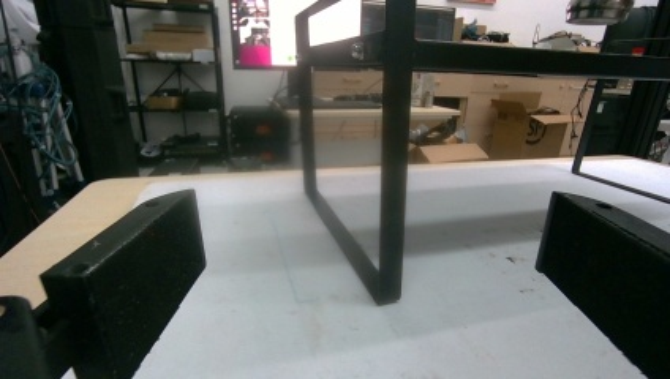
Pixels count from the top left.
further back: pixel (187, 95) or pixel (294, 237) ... pixel (187, 95)
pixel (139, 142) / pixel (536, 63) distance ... 3.31 m
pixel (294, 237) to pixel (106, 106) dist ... 2.11 m
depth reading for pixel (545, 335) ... 0.19 m
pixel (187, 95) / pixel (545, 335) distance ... 2.99 m
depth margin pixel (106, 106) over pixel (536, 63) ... 1.72 m
